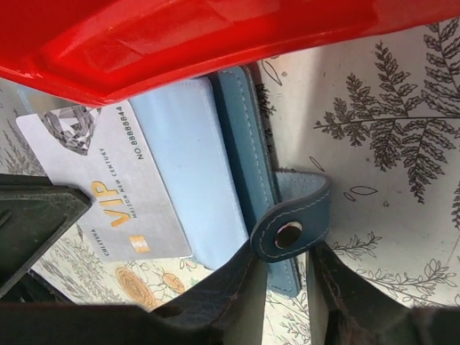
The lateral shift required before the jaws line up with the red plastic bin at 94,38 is 5 cm left.
